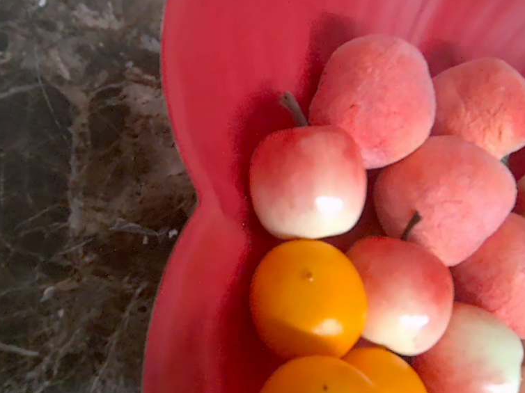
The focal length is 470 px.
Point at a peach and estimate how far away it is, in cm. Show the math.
Position in the image: (376, 90)
Edges: (330, 57), (426, 137)
Size in the image = sqrt((426 - 330)**2 + (137 - 57)**2) = 125 px
Real size ~ 3.9 cm
Distance = focal length * real size / size in the image = 470 * 3.9 / 125 = 14.7 cm
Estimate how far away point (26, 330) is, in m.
0.125
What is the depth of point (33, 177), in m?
0.132
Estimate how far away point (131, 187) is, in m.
0.144
